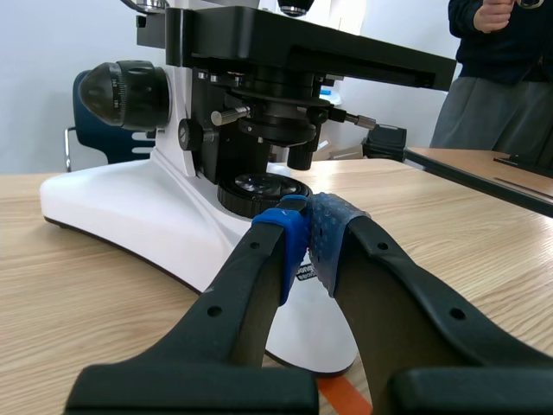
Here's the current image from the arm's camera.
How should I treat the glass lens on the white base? Avoid touching the glass with bare fingers
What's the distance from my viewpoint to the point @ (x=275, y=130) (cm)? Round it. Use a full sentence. The distance between the lens and the point @ (x=275, y=130) is 19 centimetres.
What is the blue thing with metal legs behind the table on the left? A chair
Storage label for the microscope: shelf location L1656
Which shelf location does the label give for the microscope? The label gives shelf location L1656.
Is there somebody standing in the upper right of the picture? Yes, partly in view
